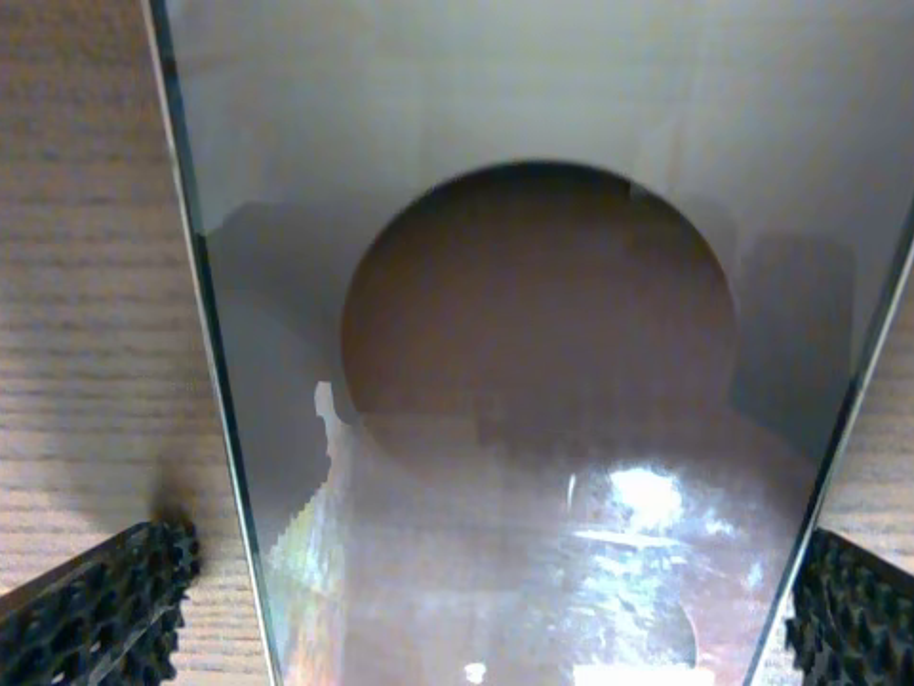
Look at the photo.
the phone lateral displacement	Right by 0.8 centimetres.
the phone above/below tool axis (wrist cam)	Up by 5.4 centimetres.
